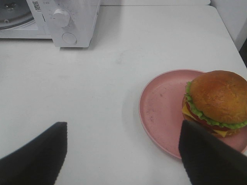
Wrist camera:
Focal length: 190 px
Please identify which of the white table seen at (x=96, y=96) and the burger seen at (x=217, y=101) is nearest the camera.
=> the burger
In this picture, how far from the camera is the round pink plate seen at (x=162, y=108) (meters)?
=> roughly 0.398 m
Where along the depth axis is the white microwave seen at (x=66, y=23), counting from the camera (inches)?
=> roughly 17.5 in
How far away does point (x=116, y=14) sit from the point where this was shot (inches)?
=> roughly 25.6 in
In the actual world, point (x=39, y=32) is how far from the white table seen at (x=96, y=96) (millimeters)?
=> roughly 245 mm
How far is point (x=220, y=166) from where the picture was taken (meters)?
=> roughly 0.077 m
